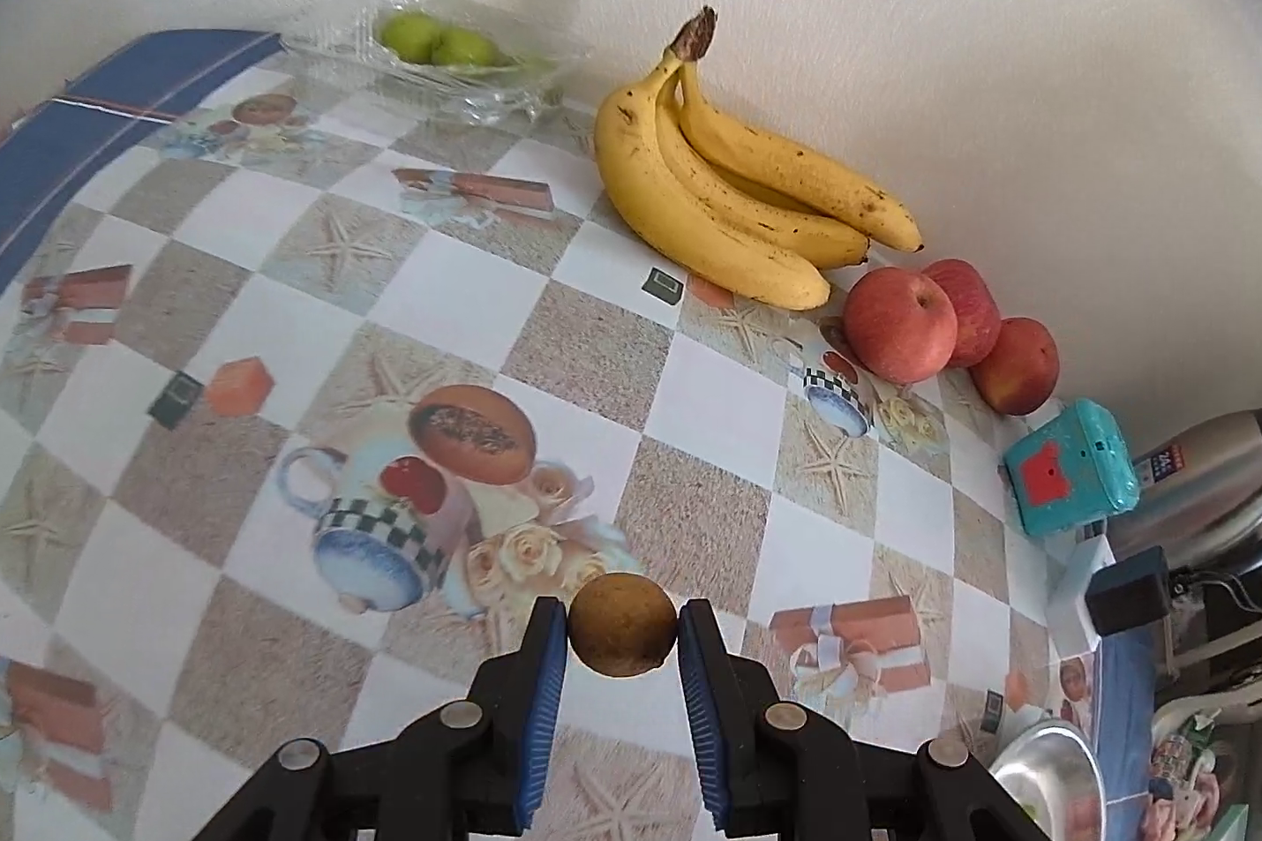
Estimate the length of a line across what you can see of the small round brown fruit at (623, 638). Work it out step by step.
Physical size ≈ 2.5 cm
Edges: (623, 571), (623, 678)
Size in the image = 678 - 571 = 107 px
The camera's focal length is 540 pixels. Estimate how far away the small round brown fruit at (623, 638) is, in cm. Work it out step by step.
Distance = focal length * physical size / size in the image = 540 * 2.5 / 107 = 12.6 cm
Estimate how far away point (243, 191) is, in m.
0.215
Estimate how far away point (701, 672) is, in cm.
9.2
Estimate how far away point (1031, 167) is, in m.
0.267
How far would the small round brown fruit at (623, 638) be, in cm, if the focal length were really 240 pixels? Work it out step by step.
Distance = focal length * physical size / size in the image = 240 * 2.5 / 107 = 5.6 cm
